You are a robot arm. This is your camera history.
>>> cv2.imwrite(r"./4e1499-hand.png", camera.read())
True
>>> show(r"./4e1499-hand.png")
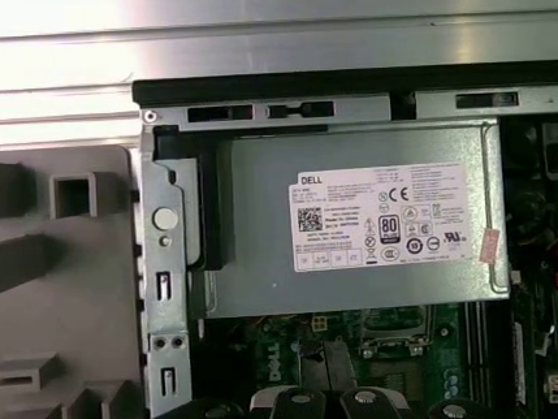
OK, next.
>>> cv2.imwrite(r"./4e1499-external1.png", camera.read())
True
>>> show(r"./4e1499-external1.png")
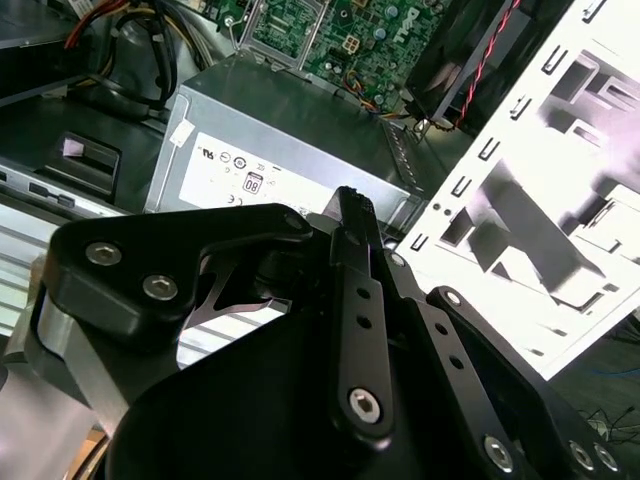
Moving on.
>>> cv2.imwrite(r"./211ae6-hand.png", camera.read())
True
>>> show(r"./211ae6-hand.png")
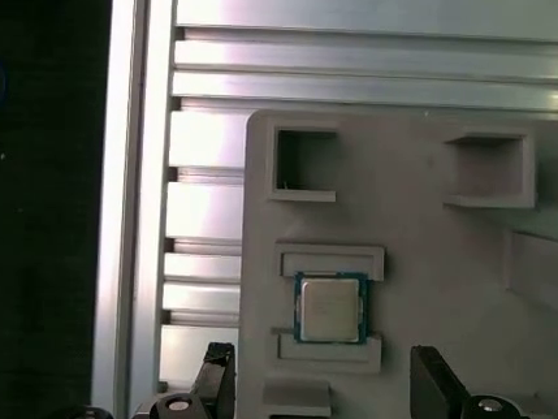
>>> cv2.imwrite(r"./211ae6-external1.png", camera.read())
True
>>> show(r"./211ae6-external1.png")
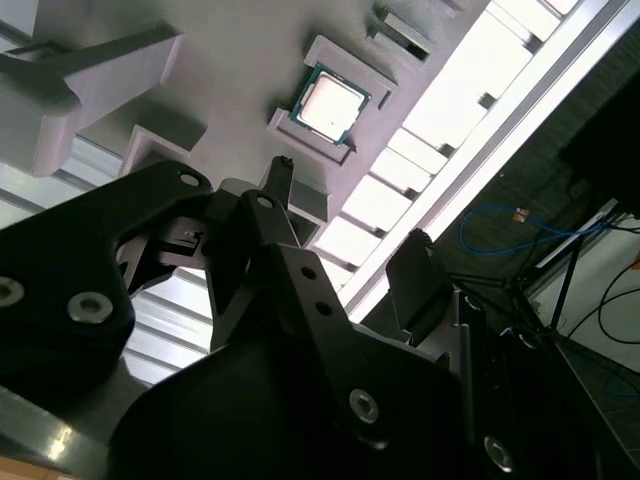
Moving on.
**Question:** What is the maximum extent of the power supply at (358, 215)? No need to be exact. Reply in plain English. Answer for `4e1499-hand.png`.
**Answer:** In real life, the power supply at (358, 215) is about 12 cm long.

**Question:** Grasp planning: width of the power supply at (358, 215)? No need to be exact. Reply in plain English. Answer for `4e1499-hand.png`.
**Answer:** The power supply at (358, 215) is approximately 8 cm in width.

